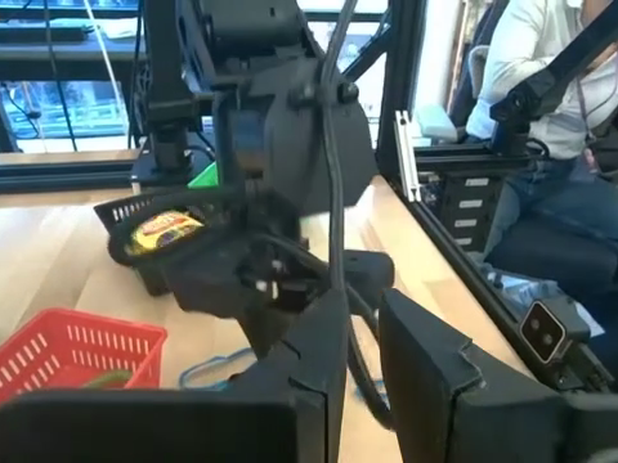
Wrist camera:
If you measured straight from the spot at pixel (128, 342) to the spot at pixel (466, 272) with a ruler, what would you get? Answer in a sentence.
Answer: They're about 368 mm apart.
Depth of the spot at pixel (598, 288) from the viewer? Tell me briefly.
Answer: Roughly 979 mm from the viewpoint.
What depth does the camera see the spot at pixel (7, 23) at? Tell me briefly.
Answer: Approximately 936 mm.
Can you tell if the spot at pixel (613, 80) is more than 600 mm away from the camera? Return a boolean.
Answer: True
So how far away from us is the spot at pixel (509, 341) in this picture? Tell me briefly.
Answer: About 406 mm from the camera.
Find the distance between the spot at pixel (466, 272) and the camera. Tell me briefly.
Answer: 488 mm, roughly.
